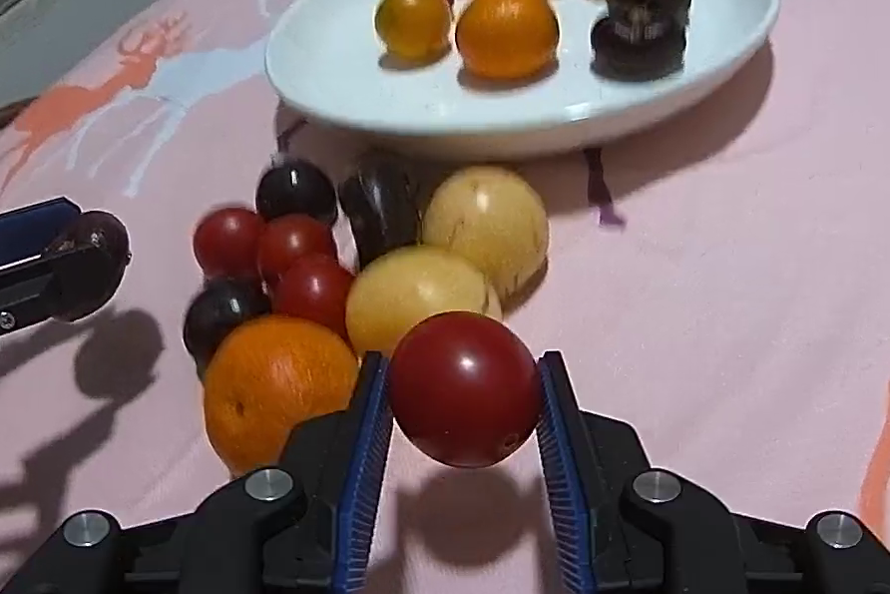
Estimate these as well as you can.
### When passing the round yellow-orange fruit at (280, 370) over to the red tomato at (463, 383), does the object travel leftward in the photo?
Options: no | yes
no

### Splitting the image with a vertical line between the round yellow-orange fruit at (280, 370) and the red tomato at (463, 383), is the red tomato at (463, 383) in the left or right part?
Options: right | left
right

